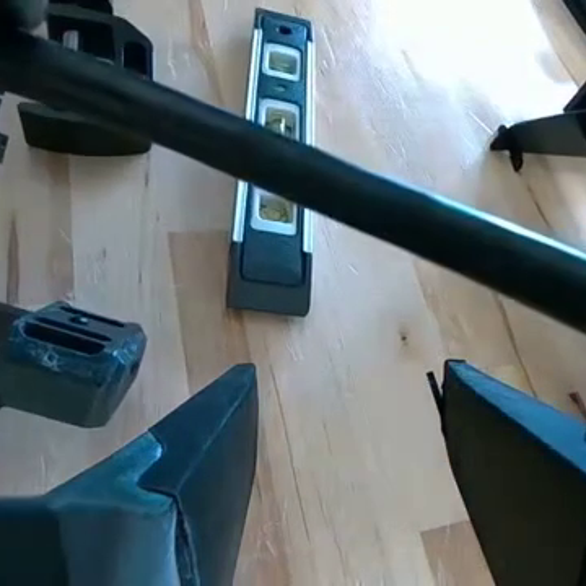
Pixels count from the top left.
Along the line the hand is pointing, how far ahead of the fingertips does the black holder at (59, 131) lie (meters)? 0.173 meters
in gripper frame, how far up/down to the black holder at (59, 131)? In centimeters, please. up 4.0 centimeters
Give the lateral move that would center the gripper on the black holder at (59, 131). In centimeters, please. left 13.1 centimeters
